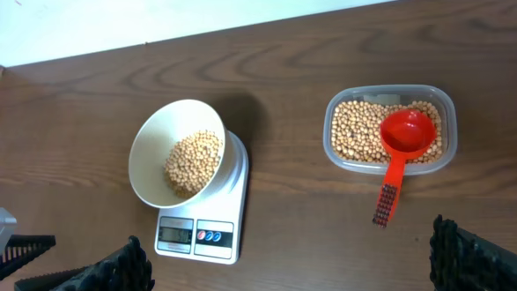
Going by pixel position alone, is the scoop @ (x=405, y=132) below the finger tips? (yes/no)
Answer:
no
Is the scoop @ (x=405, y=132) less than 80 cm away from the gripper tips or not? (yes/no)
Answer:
yes
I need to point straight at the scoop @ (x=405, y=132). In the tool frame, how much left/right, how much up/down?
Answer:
16.2 cm right, 5.7 cm down
